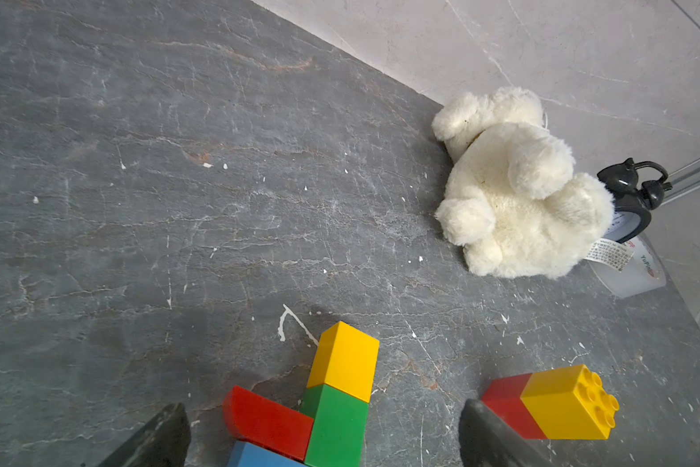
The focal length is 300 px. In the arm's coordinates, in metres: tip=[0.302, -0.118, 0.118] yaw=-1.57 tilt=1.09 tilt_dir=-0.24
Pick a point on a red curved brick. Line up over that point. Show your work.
Red curved brick: pixel (266, 422)
Going straight down, the gripper lands at: (264, 436)
Error right in the image ≈ 0.000 m
Error up in the image ≈ 0.006 m
Image right, in the arm's axes = (cos(yaw), sin(yaw)) = (cos(-1.57), sin(-1.57)) = (0.001, -1.000)
Image up, in the arm's axes = (-sin(yaw), cos(yaw)) = (1.000, 0.001)
Move = error right × image right + error up × image up = 0.000 × (0.001, -1.000) + 0.006 × (1.000, 0.001) = (0.006, 0.000) m
New position = tip + move = (0.302, -0.118) + (0.006, 0.000) = (0.308, -0.118) m
Length of the move = √(0.006² + 0.000²) = 0.006 m
Lined up before moving (within 0.02 m)? 0.006 < 0.02, so yes
